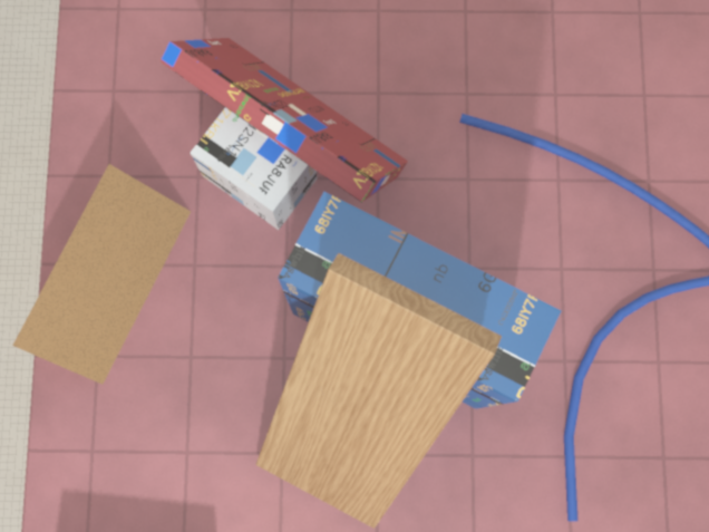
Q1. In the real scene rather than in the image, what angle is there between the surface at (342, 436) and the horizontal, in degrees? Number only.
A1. 59

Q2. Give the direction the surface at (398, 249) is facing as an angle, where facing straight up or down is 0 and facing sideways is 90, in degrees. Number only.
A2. 0

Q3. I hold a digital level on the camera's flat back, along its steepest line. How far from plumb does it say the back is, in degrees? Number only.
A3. 80

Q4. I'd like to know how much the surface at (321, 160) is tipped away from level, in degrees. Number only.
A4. 31

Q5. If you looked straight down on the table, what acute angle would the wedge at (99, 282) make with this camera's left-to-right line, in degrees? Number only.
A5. 65

